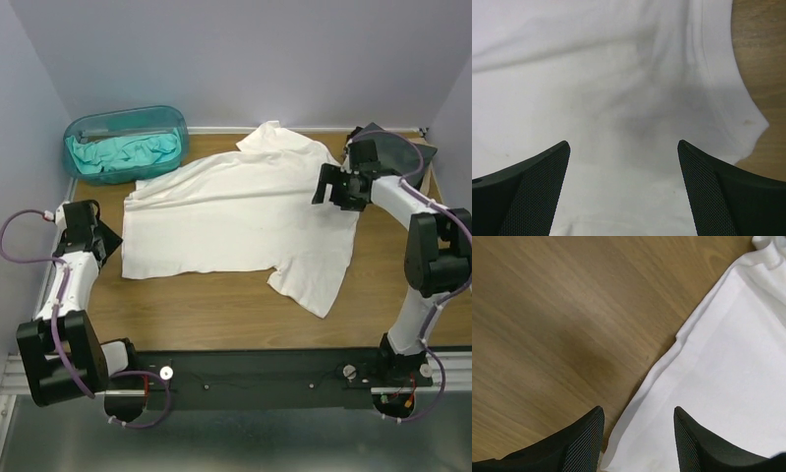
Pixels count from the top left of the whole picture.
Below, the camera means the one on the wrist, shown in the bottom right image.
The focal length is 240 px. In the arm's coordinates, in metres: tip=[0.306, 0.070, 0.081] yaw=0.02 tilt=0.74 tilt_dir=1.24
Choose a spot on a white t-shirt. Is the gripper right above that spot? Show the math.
White t-shirt: at (754, 355)
Spot straight below the gripper: (618, 390)
Offset right in the picture: about 0.142 m
Offset up in the picture: about 0.028 m
Picture right, in the arm's axes = (cos(yaw), sin(yaw)) = (cos(0.02), sin(0.02)) = (1.000, 0.020)
Picture up, in the arm's axes = (-sin(yaw), cos(yaw)) = (-0.020, 1.000)
Move = offset right * picture right + offset up * picture up = 0.142 * (1.000, 0.020) + 0.028 * (-0.020, 1.000) = (0.141, 0.031) m
New position = tip + move = (0.306, 0.070) + (0.141, 0.031) = (0.447, 0.101) m
Length of the move = sqrt(0.141^2 + 0.031^2) = 0.144 m
Lined up (within 0.02 m)? 0.144 >= 0.02, so no
